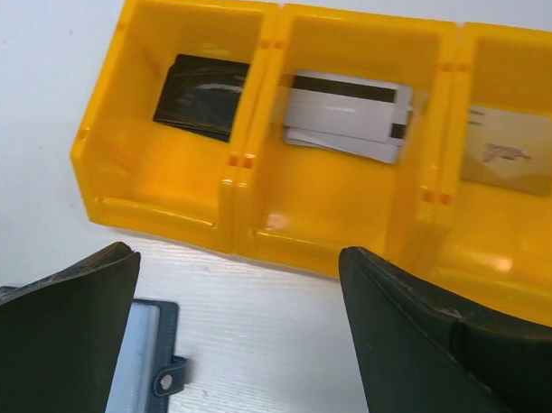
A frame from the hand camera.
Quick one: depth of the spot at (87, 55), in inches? 14.6
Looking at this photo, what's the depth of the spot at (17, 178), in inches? 13.5
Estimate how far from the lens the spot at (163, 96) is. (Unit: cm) 34.1
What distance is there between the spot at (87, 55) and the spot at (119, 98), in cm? 13.0
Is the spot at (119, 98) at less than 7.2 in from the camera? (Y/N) N
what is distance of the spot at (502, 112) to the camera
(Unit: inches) 12.8
